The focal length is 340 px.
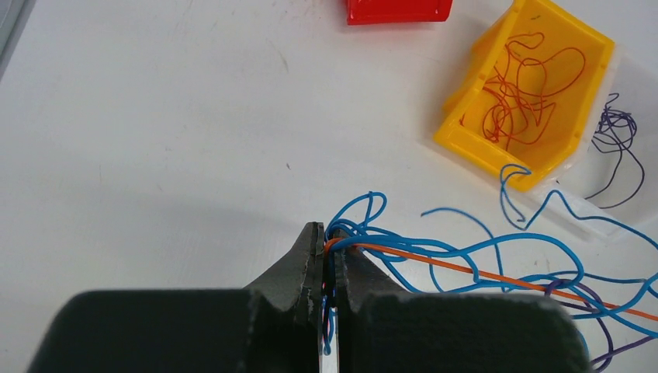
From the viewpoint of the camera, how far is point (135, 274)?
332mm

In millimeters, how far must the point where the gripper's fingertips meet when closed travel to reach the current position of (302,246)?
39

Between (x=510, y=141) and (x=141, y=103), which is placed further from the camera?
(x=510, y=141)

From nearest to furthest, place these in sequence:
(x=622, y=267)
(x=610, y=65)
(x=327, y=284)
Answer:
(x=327, y=284) < (x=610, y=65) < (x=622, y=267)

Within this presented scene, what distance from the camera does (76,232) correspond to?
33.2cm

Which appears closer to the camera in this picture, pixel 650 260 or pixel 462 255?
pixel 462 255

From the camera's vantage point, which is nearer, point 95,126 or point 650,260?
point 95,126

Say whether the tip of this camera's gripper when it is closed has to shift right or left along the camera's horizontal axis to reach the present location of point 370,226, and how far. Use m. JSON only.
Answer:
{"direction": "right", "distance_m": 0.044}

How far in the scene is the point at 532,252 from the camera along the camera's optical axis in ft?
1.26

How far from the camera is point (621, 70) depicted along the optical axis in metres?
0.36

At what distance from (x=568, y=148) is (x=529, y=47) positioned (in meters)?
0.14

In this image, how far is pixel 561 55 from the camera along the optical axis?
374 mm

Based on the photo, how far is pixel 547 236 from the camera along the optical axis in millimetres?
385

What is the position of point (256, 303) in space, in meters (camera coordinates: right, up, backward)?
(-0.008, -0.011, -0.034)

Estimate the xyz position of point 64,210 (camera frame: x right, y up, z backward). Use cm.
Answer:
(-27.0, -2.0, -33.4)

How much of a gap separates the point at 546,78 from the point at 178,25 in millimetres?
443

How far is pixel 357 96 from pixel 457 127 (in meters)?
0.12

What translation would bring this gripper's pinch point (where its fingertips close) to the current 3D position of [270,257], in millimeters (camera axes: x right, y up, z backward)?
(-62, -52, -200)

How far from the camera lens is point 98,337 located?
0.03m

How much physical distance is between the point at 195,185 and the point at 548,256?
16.04 inches

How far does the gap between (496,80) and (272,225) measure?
0.32 m

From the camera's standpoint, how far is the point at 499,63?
40.6 centimetres

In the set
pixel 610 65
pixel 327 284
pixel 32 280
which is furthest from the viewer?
pixel 610 65

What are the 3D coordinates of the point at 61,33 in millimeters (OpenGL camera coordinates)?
(-297, 173, -364)

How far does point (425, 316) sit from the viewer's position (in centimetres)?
3.1

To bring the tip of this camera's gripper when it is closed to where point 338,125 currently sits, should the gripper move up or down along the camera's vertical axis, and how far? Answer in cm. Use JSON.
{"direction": "up", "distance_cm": 9.2}

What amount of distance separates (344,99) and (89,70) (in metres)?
0.28
